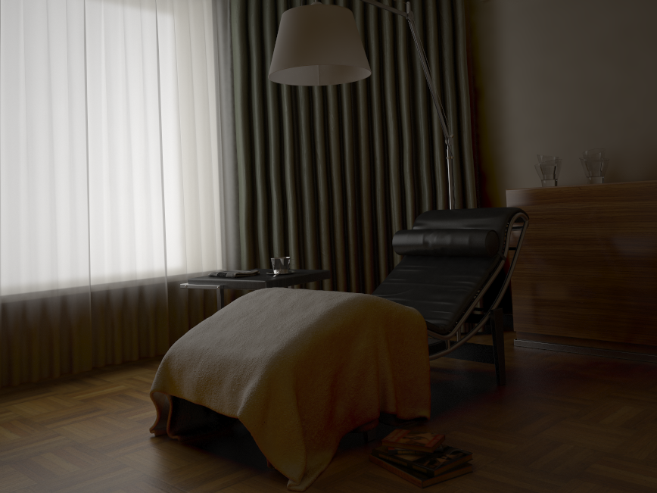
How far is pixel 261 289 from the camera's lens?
281cm

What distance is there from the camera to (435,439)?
2.20 meters

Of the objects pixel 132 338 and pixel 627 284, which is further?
pixel 132 338

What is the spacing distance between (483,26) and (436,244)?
6.13ft

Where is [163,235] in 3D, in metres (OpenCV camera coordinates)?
(-0.96, -0.06, 3.93)

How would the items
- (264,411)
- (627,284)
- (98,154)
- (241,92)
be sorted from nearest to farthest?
(264,411), (627,284), (98,154), (241,92)

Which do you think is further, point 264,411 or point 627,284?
point 627,284

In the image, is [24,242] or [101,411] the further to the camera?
[24,242]

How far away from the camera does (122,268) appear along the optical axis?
149 inches

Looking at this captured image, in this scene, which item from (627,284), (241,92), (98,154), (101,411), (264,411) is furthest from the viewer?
(241,92)

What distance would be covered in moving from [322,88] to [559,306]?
1939 mm

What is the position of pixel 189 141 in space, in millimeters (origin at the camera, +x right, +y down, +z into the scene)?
(-853, -646, 4077)

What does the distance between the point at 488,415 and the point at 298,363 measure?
0.90 metres

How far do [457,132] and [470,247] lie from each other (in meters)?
1.33

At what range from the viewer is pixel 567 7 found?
391cm

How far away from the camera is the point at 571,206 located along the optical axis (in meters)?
3.55

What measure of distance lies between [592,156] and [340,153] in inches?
60.0

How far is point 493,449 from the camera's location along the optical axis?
2312 mm

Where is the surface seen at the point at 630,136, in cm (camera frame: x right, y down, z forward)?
(171, -62, 372)

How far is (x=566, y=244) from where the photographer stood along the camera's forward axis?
359 cm

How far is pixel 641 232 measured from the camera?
10.9 feet

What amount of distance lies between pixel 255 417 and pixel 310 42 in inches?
57.4

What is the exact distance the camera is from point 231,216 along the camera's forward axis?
14.1 feet
